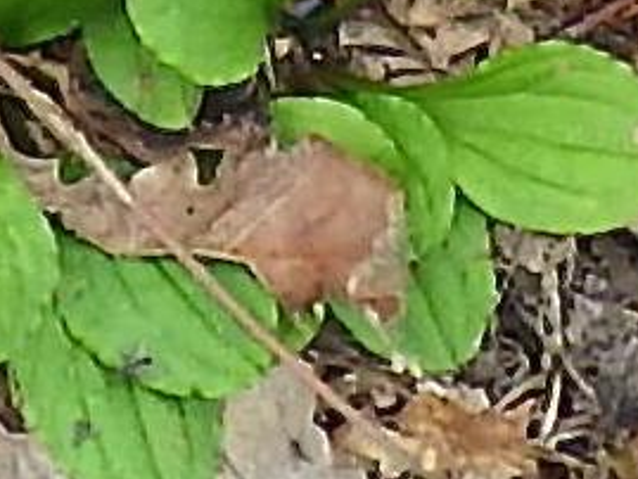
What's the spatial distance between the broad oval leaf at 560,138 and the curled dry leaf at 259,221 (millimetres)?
55 mm.
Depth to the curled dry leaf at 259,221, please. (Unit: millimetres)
570 mm.
